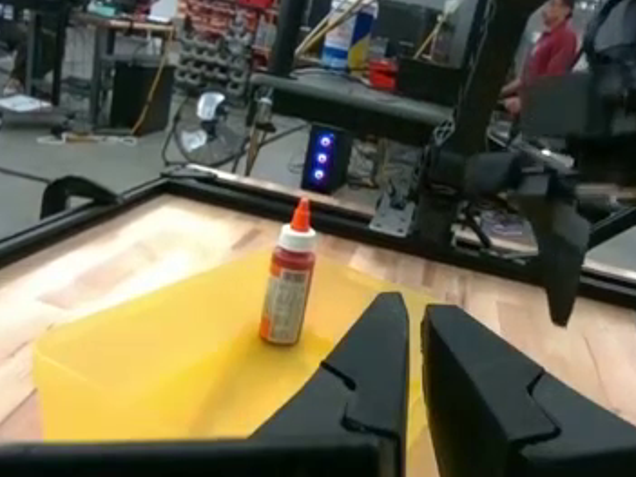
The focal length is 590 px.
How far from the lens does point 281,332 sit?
1.687ft

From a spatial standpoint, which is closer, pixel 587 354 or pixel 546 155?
pixel 546 155

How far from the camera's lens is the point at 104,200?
823 mm

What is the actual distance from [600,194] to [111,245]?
558 mm

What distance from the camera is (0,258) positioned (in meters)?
0.627

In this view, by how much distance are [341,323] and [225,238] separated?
0.304 metres

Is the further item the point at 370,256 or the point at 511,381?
the point at 370,256

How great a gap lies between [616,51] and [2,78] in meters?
4.781

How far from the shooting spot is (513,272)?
0.894 m

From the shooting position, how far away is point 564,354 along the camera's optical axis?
0.675 metres

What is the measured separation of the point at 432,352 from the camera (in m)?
0.092

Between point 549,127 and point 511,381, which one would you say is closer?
point 511,381

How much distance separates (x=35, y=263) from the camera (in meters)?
0.633

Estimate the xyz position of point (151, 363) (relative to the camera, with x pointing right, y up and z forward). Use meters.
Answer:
(-0.119, -0.090, 0.439)

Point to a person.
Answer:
(558, 35)

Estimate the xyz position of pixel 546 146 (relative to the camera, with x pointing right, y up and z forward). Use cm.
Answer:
(13.8, 5.6, 34.1)

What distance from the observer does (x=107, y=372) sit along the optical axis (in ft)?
1.311

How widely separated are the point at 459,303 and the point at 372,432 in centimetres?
73.7
